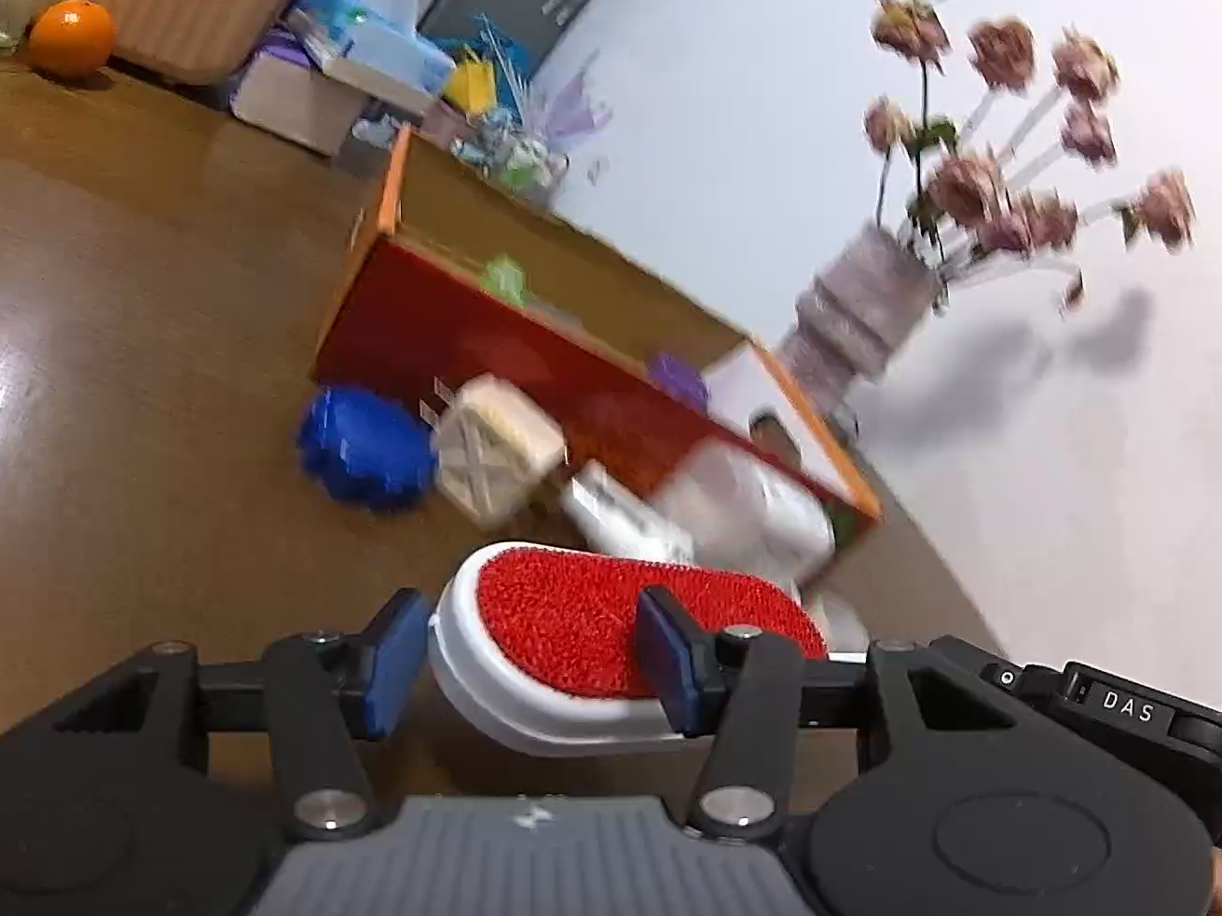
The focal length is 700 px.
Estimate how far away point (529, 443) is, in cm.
25.8
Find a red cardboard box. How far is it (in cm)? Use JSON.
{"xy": [503, 345], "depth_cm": 27.2}
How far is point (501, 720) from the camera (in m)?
0.130
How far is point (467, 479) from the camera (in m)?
0.264
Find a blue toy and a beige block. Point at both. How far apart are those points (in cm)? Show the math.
Blue toy: at (363, 447), depth: about 23.3 cm
Beige block: at (499, 457), depth: about 25.7 cm
Difference in the image plane: about 4.5 cm
Depth difference = 25.7 - 23.3 = 2.4 cm
Total distance = sqrt(difference in the image plane^2 + depth difference^2) = sqrt(4.5^2 + 2.4^2) = 5.1 cm
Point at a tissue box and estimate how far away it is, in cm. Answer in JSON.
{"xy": [373, 42], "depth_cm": 43.3}
